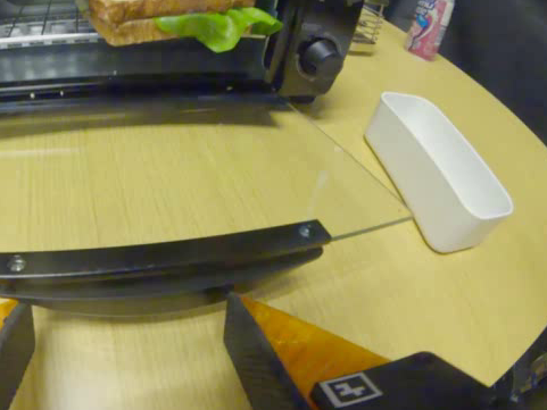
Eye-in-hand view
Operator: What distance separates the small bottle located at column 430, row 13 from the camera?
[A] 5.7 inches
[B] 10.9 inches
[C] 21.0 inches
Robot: [C]
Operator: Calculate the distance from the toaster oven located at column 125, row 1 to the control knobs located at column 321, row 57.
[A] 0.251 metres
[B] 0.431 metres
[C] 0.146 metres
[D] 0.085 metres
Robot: [C]
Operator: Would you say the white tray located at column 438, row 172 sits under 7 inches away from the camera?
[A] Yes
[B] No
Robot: [B]
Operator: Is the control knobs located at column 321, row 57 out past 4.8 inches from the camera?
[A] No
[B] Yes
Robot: [B]
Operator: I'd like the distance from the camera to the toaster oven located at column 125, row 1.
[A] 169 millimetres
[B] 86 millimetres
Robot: [A]
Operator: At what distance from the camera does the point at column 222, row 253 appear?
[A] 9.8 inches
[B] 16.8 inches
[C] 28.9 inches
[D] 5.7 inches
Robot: [D]
